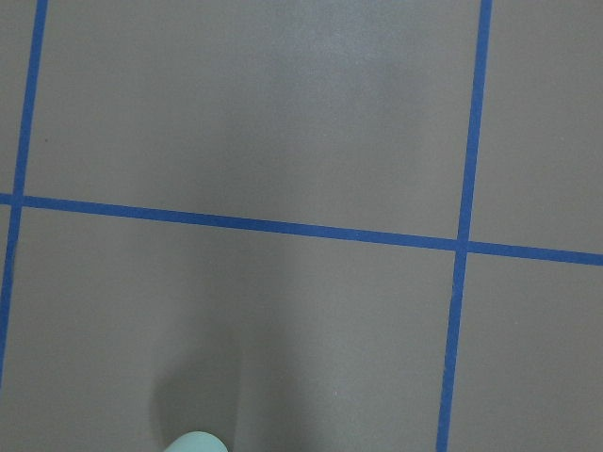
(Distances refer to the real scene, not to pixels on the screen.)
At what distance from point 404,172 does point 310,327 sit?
162 mm

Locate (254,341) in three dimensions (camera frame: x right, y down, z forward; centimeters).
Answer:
(-4.2, 10.5, 38.9)

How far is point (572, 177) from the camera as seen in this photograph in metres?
0.38

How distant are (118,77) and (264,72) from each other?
5.25 inches

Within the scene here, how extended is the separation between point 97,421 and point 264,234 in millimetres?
227

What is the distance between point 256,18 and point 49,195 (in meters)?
0.25

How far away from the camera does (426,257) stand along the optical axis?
38.7 centimetres

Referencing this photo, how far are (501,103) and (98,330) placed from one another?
0.41 m

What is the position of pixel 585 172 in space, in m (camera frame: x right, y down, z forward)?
(0.252, -0.046, 0.384)

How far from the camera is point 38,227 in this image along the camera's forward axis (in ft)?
1.30

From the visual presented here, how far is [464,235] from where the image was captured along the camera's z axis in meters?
0.39

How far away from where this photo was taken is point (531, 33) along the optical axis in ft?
1.27

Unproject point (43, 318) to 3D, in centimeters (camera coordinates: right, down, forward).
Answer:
(-23.4, 8.6, 39.4)

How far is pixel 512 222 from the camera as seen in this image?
385mm

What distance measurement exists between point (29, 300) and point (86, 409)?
111 mm

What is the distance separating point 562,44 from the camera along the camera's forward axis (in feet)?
1.27

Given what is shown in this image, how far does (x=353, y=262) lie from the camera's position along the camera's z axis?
0.39 m

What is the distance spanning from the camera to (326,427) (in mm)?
387
